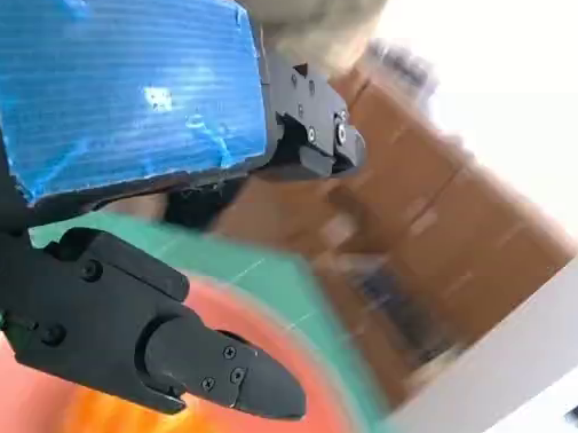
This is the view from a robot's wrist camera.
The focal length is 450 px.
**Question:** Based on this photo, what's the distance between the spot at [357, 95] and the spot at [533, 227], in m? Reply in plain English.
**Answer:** About 1.09 metres.

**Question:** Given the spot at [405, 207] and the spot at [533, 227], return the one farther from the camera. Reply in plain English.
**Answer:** That would be the spot at [405, 207].

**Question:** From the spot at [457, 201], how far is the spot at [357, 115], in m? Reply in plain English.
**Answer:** 0.71 metres or so.

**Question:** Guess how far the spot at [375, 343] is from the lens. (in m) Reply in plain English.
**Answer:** 1.67 metres.

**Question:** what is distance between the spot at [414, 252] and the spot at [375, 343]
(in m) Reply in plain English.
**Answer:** About 0.52 metres.

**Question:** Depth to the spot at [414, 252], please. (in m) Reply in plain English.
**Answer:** The spot at [414, 252] sits about 2.01 metres away.

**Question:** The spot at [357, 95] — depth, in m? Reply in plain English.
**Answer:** The spot at [357, 95] sits about 2.37 metres away.

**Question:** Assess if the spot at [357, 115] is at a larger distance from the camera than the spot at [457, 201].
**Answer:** Yep

